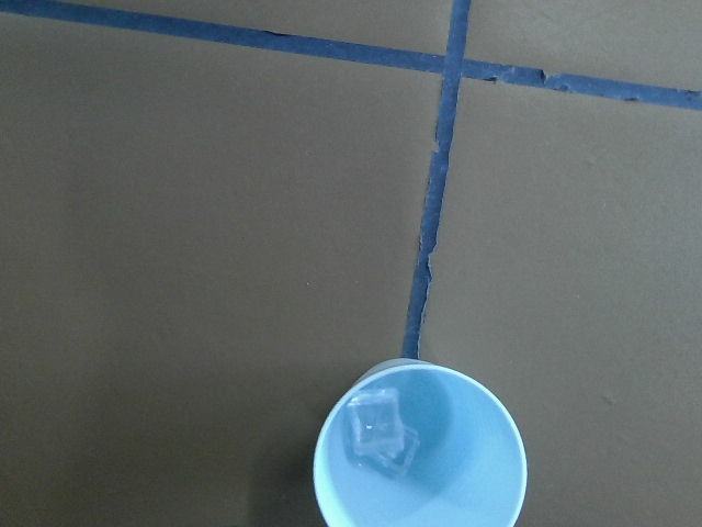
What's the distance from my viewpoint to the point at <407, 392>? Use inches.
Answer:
Its depth is about 10.3 inches.
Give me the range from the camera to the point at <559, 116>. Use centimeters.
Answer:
The depth is 26.9 centimeters.
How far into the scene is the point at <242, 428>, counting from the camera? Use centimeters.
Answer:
The point at <242, 428> sits about 26.5 centimeters away.
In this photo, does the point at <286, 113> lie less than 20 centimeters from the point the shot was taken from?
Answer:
Nope.
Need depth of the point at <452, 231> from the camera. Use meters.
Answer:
Close to 0.268 meters.
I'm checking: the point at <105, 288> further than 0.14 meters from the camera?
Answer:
Yep.
